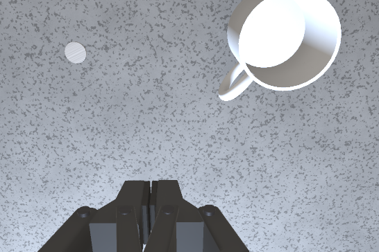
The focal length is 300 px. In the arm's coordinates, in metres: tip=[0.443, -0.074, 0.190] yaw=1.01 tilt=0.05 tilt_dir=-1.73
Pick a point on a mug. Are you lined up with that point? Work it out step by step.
Mug: pixel (280, 40)
Going straight down, the gripper lands at: (172, 73)
Error right in the picture ≈ 0.114 m
Error up in the picture ≈ 0.036 m
Picture right, in the arm's axes = (cos(yaw), sin(yaw)) = (cos(1.01), sin(1.01)) = (0.532, 0.847)
Picture up, in the arm's axes = (-sin(yaw), cos(yaw)) = (-0.847, 0.532)
Move = error right × picture right + error up × picture up = 0.114 × (0.532, 0.847) + 0.036 × (-0.847, 0.532) = (0.030, 0.116) m
Goal = tip + move = (0.443, -0.074) + (0.030, 0.116) = (0.473, 0.042) m
Distance to move = √(0.030² + 0.116²) = 0.120 m
Lined up (within 0.02 m)? 0.120 ≥ 0.02, so no
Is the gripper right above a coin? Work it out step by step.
Coin: pixel (75, 52)
Going straight down, the gripper lands at: (172, 73)
Error right in the picture ≈ -0.106 m
Error up in the picture ≈ 0.024 m
Picture right, in the arm's axes = (cos(yaw), sin(yaw)) = (cos(1.01), sin(1.01)) = (0.532, 0.847)
Picture up, in the arm's axes = (-sin(yaw), cos(yaw)) = (-0.847, 0.532)
Move = error right × picture right + error up × picture up = -0.106 × (0.532, 0.847) + 0.024 × (-0.847, 0.532) = (-0.077, -0.077) m
Goal = tip + move = (0.443, -0.074) + (-0.077, -0.077) = (0.366, -0.151) m
Distance to move = √((-0.077)² + (-0.077)²) = 0.109 m
Lined up (within 0.02 m)? 0.109 ≥ 0.02, so no
